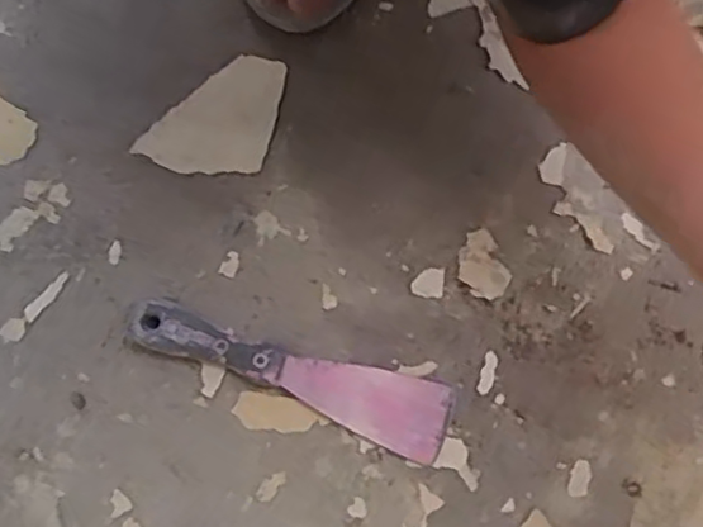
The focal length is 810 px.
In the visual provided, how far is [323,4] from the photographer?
0.545 metres

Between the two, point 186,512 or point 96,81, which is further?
point 96,81

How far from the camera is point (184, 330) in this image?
49.9 centimetres

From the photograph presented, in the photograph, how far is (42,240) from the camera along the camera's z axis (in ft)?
1.736

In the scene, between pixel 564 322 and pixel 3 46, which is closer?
pixel 564 322

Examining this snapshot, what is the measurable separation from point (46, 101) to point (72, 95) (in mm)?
18

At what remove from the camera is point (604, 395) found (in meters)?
0.503

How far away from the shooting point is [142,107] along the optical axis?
1.789 feet

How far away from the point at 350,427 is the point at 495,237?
152 millimetres

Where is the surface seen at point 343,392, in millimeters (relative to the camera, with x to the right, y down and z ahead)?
(-5, 79, 501)

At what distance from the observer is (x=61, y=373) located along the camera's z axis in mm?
510

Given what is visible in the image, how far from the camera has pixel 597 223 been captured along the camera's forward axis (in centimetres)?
52.3

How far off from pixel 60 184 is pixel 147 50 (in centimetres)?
10.8

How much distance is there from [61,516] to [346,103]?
31.5 centimetres

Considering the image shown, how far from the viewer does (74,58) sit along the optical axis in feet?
1.829

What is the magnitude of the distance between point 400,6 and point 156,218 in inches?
8.65

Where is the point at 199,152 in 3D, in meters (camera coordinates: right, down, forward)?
(-0.100, -0.073, 0.540)

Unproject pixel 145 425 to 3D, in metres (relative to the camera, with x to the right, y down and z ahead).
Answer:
(-0.127, 0.099, 0.503)

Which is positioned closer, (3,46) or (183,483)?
(183,483)

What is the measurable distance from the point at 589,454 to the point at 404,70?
0.276 metres

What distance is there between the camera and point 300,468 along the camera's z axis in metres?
0.498
